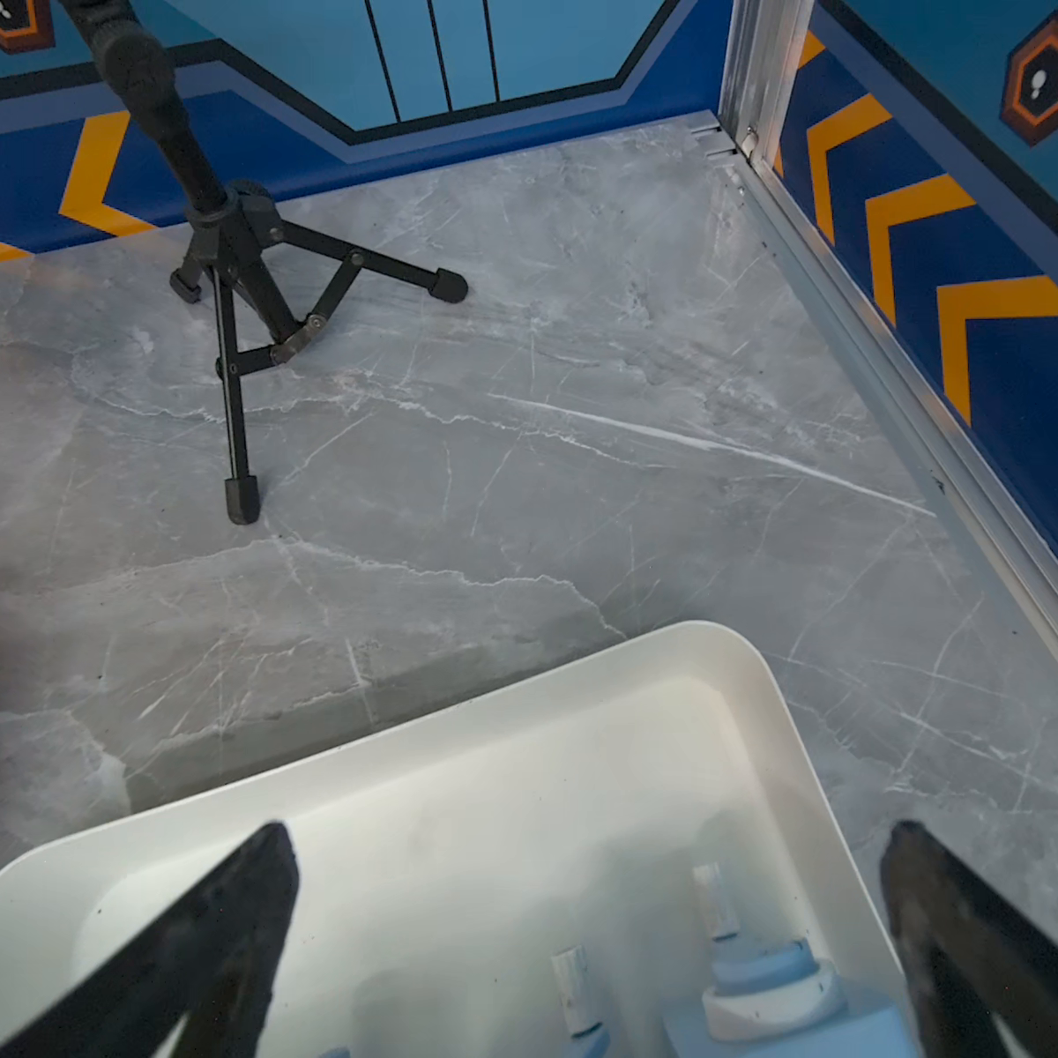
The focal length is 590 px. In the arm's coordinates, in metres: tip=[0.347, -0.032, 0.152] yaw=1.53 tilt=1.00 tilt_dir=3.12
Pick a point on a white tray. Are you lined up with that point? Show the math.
White tray: at (503, 831)
Spot straight below the gripper: (600, 880)
Offset right in the picture ≈ -0.037 m
Offset up in the picture ≈ 0.015 m
Picture right, in the arm's axes = (cos(yaw), sin(yaw)) = (cos(1.53), sin(1.53)) = (0.041, 0.999)
Picture up, in the arm's axes = (-sin(yaw), cos(yaw)) = (-0.999, 0.041)
Move = offset right × picture right + offset up × picture up = -0.037 × (0.041, 0.999) + 0.015 × (-0.999, 0.041) = (-0.017, -0.036) m
New position = tip + move = (0.347, -0.032) + (-0.017, -0.036) = (0.330, -0.068) m
Distance to move = √((-0.017)² + (-0.036)²) = 0.040 m
Lined up (within 0.02 m)? 0.040 ≥ 0.02, so no
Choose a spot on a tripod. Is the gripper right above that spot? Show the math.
Tripod: at (239, 226)
Spot straight below the gripper: (600, 880)
Offset right in the picture ≈ -0.159 m
Offset up in the picture ≈ 0.229 m
Picture right, in the arm's axes = (cos(yaw), sin(yaw)) = (cos(1.53), sin(1.53)) = (0.041, 0.999)
Picture up, in the arm's axes = (-sin(yaw), cos(yaw)) = (-0.999, 0.041)
Move = offset right × picture right + offset up × picture up = -0.159 × (0.041, 0.999) + 0.229 × (-0.999, 0.041) = (-0.235, -0.149) m
New position = tip + move = (0.347, -0.032) + (-0.235, -0.149) = (0.112, -0.181) m
Distance to move = √((-0.235)² + (-0.149)²) = 0.278 m
Lined up (within 0.02 m)? 0.278 ≥ 0.02, so no
